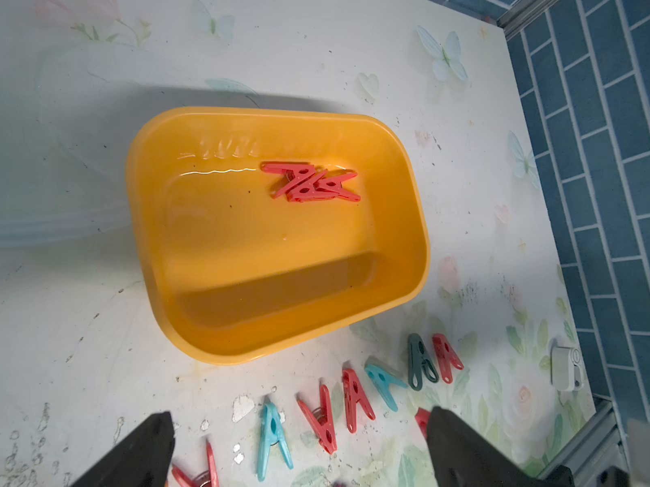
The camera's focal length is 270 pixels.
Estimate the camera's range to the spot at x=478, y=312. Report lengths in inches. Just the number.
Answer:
16
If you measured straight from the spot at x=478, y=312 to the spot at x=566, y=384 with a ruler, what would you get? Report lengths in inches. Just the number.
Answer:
9
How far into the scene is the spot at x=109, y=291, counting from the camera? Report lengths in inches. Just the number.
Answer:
7
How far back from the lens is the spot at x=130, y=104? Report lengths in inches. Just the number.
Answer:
9
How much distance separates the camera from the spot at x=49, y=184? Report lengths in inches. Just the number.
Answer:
7
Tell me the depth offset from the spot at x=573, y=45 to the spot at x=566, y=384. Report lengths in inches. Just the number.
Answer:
-4
